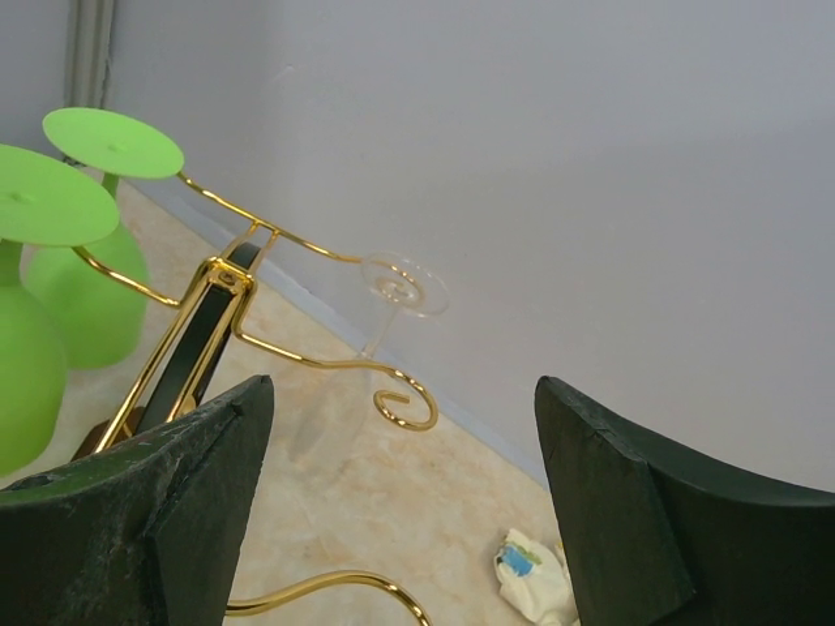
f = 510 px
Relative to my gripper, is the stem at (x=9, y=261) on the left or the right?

left

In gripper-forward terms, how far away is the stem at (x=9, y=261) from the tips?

9.2 cm

